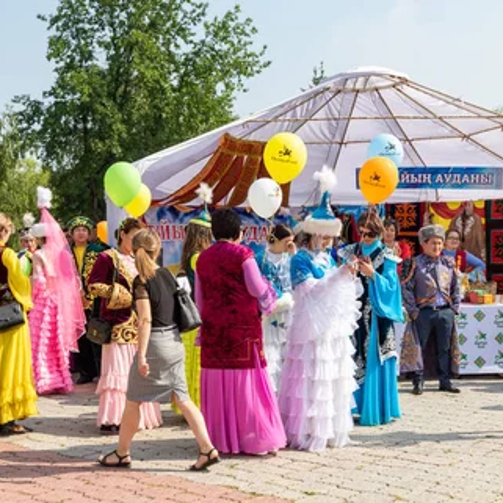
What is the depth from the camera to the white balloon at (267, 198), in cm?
692.6
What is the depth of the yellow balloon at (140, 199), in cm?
804.7
